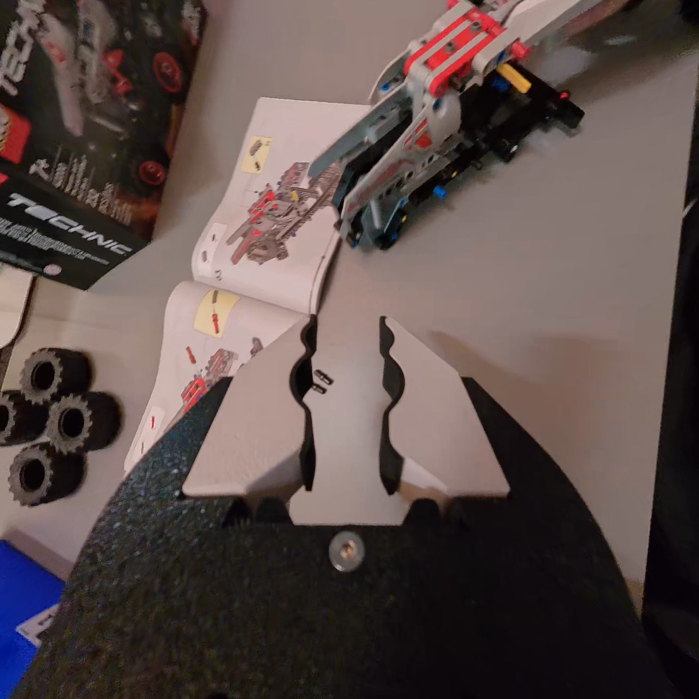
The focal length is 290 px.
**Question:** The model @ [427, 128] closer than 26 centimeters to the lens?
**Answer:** Yep

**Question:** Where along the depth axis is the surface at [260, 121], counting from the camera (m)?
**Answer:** Somewhere near 0.284 meters.

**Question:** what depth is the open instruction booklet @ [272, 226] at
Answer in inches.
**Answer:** That's 10.2 inches.

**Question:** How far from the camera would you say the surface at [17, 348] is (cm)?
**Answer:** Somewhere near 31.9 centimeters.

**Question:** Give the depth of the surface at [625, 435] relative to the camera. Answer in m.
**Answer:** It's 0.188 meters away.

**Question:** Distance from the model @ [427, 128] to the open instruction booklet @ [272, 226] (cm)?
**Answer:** My estimate is 14.7 centimeters.

